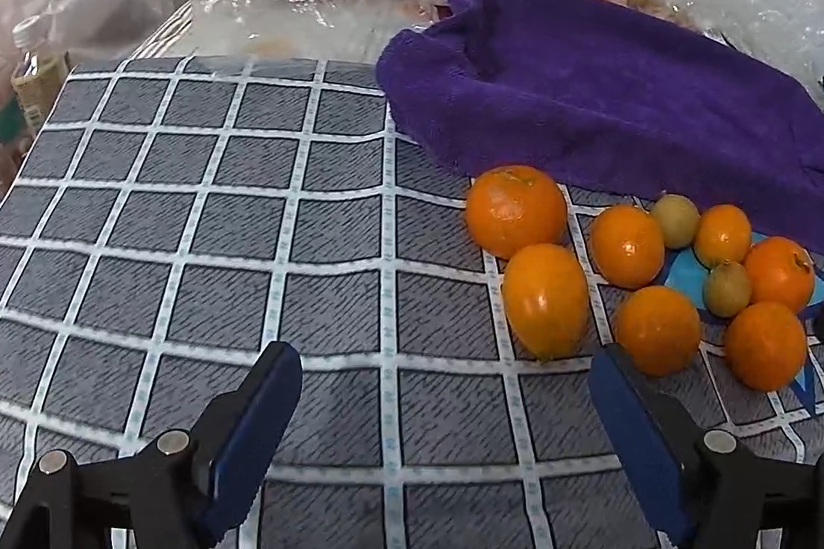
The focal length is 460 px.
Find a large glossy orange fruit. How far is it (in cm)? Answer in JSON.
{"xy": [513, 206], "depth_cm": 17.1}
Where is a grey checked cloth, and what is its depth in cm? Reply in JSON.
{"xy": [194, 212], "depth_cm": 17.5}
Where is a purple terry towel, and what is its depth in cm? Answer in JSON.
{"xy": [592, 92], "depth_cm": 28.4}
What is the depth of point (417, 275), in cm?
17.2
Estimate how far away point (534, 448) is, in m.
0.133
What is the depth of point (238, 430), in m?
0.073
